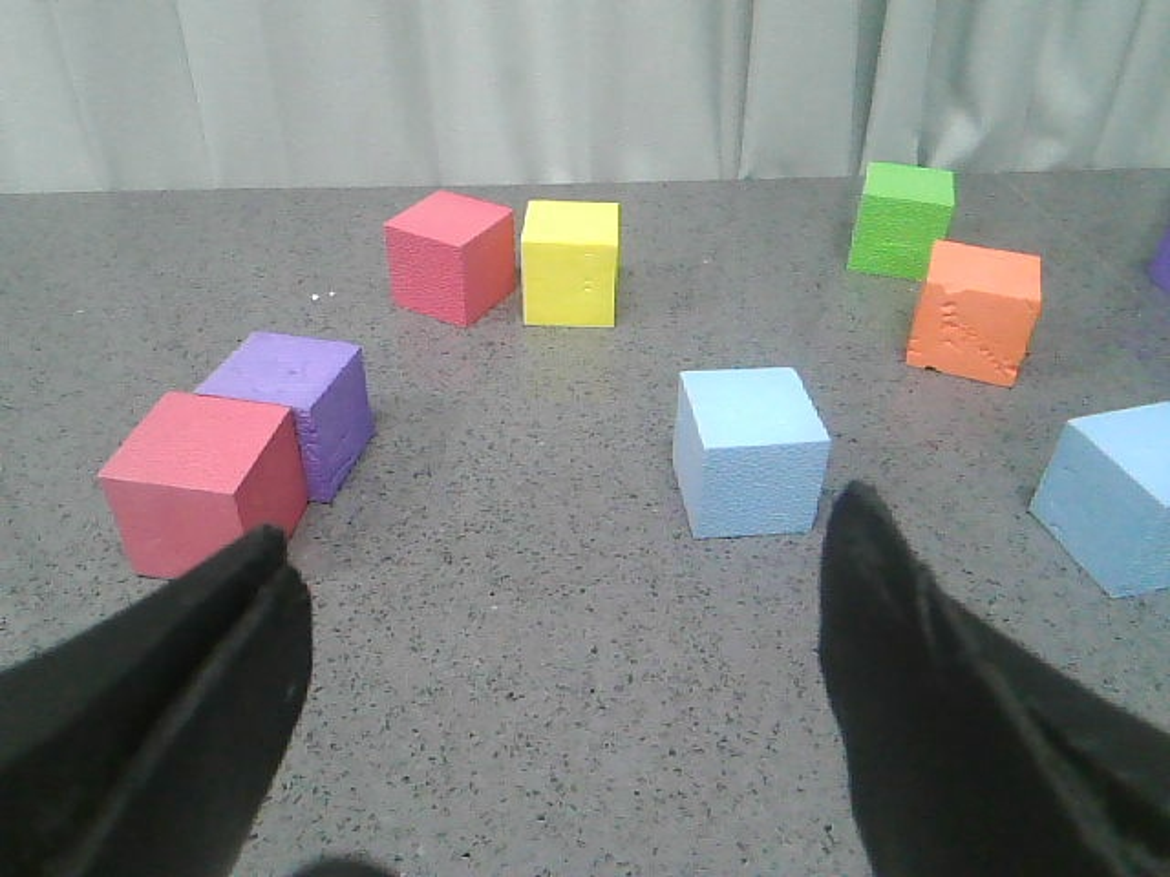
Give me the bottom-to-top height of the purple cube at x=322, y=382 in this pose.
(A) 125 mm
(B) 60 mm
B
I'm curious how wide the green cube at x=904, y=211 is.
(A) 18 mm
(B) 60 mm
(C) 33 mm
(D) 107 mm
B
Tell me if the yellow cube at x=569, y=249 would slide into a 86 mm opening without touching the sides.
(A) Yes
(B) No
A
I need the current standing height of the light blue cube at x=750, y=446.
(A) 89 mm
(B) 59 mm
B
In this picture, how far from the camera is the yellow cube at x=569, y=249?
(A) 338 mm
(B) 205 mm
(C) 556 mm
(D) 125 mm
C
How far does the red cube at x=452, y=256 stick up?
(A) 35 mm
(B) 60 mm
B
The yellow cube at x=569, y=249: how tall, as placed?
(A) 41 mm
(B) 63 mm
B
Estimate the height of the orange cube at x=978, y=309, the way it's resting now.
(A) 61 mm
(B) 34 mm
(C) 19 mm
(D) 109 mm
A
